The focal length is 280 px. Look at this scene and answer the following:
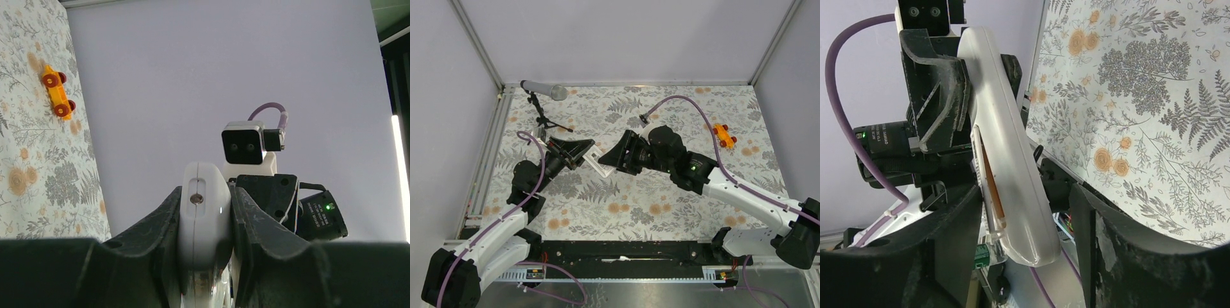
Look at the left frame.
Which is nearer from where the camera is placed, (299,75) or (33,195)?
(33,195)

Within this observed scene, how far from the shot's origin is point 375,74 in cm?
86.7

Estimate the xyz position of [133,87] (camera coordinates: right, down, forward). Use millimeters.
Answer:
(-218, -201, 846)

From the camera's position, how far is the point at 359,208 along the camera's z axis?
874mm

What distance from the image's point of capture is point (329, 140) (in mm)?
867

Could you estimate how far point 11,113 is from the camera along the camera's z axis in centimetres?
46.5

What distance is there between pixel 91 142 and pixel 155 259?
33.32 inches

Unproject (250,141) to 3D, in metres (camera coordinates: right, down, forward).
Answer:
(0.046, -0.013, 0.280)

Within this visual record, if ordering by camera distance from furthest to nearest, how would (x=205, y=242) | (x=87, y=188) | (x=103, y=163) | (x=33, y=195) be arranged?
(x=103, y=163) > (x=87, y=188) > (x=33, y=195) > (x=205, y=242)

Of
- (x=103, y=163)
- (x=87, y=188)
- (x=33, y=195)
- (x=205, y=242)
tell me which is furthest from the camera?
(x=103, y=163)

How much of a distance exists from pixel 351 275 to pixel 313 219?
29.1 centimetres

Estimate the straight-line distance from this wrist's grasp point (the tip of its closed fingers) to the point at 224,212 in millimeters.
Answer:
44

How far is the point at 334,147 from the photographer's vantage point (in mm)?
868

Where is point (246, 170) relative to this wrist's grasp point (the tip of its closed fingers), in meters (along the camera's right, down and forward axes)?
(0.041, -0.003, 0.143)

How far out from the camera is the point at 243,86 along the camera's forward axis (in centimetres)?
85.8

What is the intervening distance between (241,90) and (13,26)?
1.896 ft

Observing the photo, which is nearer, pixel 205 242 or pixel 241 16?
pixel 205 242

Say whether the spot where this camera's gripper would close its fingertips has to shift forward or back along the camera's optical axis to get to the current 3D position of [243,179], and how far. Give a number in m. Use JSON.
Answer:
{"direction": "forward", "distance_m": 0.123}

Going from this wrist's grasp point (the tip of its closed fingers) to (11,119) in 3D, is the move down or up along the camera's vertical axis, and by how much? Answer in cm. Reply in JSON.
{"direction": "up", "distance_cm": 7.7}

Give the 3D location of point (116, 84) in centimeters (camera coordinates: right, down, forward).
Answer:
(-26.6, -20.8, 84.4)

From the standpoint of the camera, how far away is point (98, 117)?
0.842m

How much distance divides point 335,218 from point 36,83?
1.945 ft

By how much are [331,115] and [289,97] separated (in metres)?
0.148

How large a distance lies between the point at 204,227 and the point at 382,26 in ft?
8.755

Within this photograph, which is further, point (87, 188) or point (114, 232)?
point (114, 232)

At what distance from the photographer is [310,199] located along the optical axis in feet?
1.028

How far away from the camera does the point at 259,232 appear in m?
0.084
